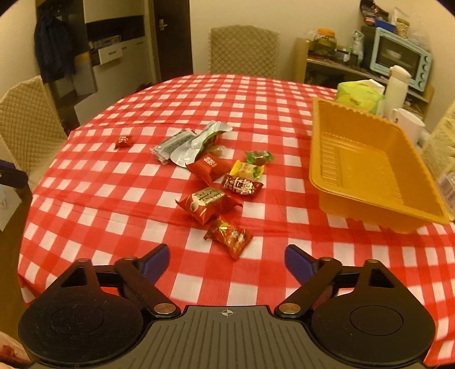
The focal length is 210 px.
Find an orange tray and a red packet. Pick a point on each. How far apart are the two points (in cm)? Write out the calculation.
Orange tray: pixel (367, 173), depth ≈ 31.3 cm
Red packet: pixel (208, 203), depth ≈ 23.0 cm
Gap across the image ≈ 27.0 cm
Depth gap = 31.3 − 23.0 = 8.3 cm
Straight-line distance = √(gap across the image² + depth gap²) = √(27.0² + 8.3²) = 28.2 cm
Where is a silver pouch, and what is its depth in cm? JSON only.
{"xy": [196, 143], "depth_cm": 32.0}
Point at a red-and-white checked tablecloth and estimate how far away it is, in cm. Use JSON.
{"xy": [114, 199], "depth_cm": 27.4}
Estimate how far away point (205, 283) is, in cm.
19.8
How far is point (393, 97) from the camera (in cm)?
43.6
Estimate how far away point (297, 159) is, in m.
0.333
